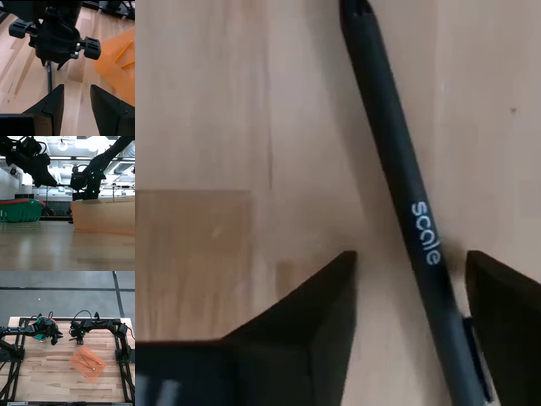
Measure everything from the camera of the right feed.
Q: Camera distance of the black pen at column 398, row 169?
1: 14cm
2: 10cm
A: 2: 10cm
